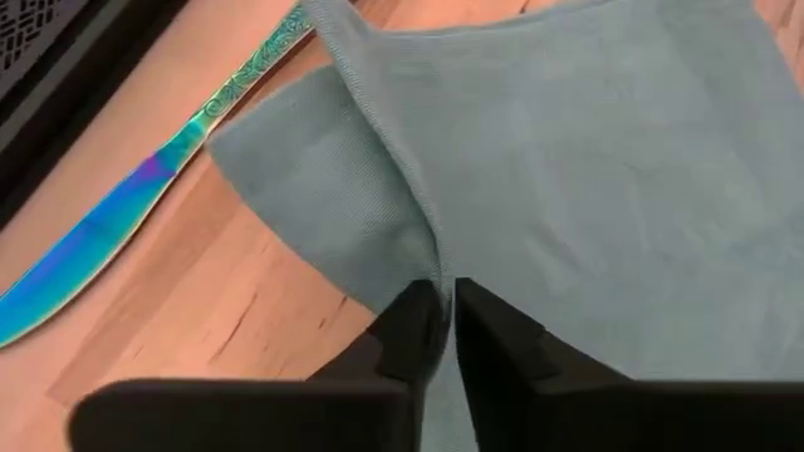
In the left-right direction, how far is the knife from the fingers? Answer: 14.2cm to the left
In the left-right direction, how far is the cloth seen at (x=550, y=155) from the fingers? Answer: 4.6cm to the right
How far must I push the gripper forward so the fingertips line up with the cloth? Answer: 6.1cm
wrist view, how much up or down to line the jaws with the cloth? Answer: 2.9cm up
